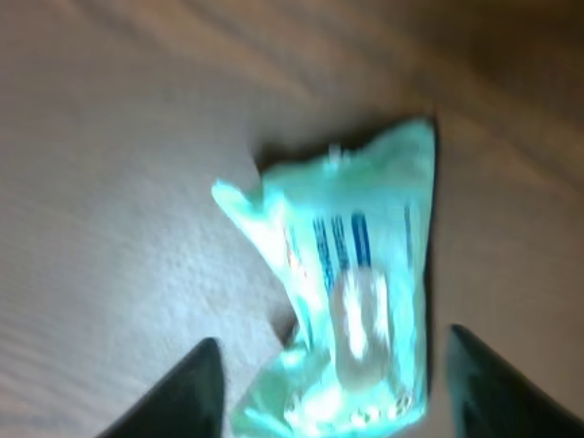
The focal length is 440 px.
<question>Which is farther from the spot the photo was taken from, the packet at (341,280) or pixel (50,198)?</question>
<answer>Pixel (50,198).</answer>
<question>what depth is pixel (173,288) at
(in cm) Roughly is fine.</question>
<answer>19 cm.</answer>
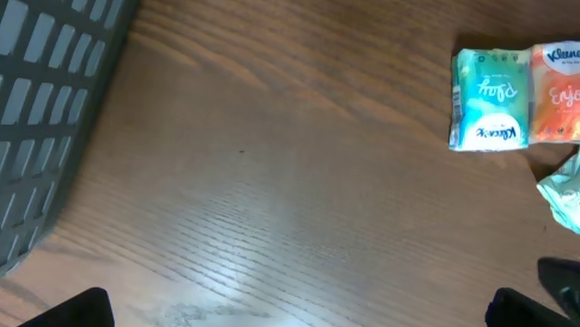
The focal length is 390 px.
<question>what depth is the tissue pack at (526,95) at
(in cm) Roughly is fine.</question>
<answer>28 cm.</answer>
